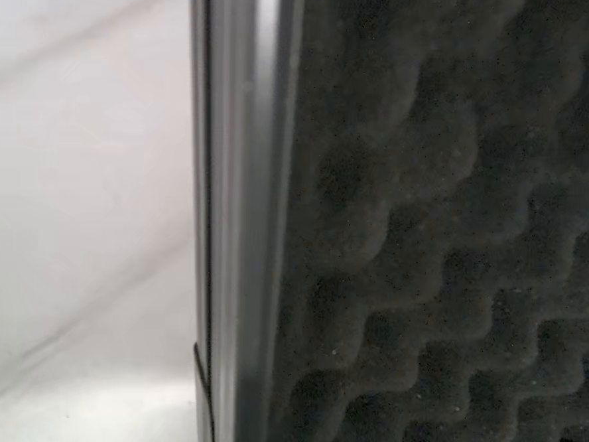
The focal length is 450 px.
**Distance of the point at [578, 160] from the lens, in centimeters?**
10.2

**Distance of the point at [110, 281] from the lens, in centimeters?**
15.5

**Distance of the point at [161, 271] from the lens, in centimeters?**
16.2

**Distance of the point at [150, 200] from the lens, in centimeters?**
16.6

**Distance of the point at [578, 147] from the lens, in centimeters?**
10.0

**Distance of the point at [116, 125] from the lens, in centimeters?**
16.7

